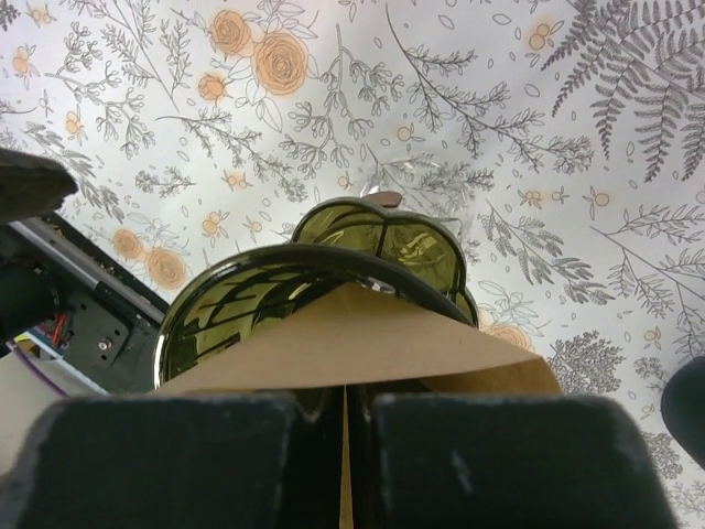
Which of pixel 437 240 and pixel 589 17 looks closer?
pixel 437 240

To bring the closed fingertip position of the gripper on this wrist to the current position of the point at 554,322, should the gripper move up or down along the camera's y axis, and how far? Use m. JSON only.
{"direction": "down", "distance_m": 0.024}

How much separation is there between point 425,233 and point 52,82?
34.0 centimetres

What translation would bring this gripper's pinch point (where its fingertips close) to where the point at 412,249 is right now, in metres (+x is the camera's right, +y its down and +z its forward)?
(0.027, -0.024, 0.026)

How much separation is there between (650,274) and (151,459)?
1.098 feet

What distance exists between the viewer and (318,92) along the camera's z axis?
0.293 meters

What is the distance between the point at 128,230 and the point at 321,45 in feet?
0.752

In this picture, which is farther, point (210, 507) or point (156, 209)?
point (156, 209)

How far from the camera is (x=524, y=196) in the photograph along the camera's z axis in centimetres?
28.7

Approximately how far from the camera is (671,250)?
0.912ft

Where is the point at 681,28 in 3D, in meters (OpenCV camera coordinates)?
(0.181, -0.130, 0.234)

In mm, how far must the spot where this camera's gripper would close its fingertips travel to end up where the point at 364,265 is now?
49

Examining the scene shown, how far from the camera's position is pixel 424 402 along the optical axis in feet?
0.112

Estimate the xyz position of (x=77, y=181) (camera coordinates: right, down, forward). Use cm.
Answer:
(-23.5, -7.3, 36.8)

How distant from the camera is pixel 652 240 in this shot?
27.9 centimetres

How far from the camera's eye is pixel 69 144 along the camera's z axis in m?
0.357

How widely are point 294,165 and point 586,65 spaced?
0.645 feet

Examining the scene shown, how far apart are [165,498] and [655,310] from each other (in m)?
0.347

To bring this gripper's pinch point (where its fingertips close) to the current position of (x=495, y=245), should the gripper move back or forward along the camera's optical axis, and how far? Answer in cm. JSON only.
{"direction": "forward", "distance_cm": 15.5}

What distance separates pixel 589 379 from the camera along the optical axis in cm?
32.6

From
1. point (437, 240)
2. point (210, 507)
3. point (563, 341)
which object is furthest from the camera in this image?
point (563, 341)

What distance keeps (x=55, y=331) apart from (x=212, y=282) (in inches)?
16.16

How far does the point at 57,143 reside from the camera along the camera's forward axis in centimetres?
35.9

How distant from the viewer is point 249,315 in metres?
0.147

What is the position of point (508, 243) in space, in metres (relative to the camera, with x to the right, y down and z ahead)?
(0.110, -0.016, 0.301)

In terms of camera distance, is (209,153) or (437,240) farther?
(209,153)

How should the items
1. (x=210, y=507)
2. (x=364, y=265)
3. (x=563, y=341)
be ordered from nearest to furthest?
(x=210, y=507)
(x=364, y=265)
(x=563, y=341)
